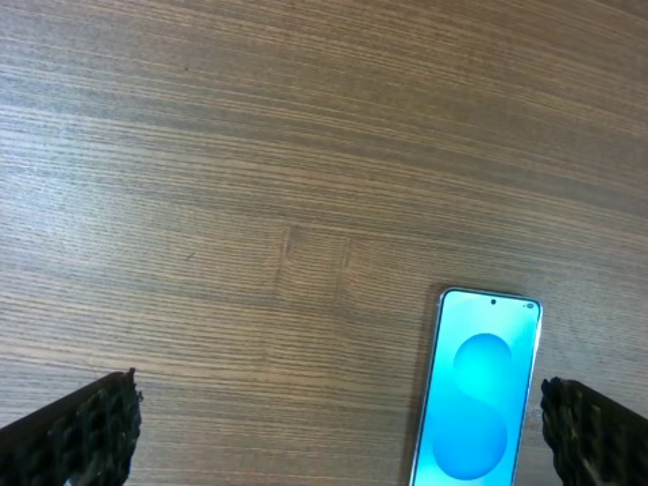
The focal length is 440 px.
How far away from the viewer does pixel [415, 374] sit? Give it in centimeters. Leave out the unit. 27.5
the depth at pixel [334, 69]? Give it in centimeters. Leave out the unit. 26.4
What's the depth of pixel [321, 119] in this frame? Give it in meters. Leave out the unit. 0.264
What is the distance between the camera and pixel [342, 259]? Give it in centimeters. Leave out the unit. 26.7
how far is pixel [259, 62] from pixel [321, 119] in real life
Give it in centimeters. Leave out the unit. 4.8
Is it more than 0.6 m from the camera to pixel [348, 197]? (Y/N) N
